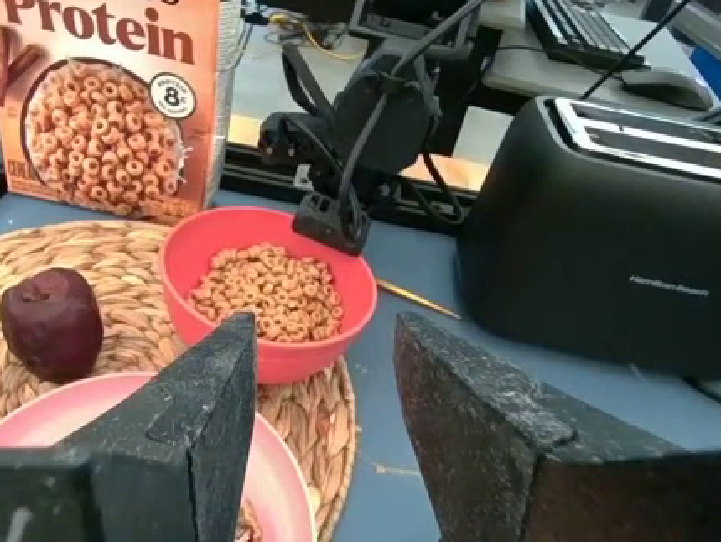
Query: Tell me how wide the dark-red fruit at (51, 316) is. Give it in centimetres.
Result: About 6 centimetres
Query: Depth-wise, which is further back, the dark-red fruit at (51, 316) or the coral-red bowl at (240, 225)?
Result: The coral-red bowl
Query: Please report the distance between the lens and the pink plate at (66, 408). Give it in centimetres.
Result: About 33 centimetres
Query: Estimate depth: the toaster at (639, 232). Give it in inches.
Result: About 15 inches
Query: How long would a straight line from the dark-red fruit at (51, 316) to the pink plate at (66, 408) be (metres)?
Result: About 0.06 metres
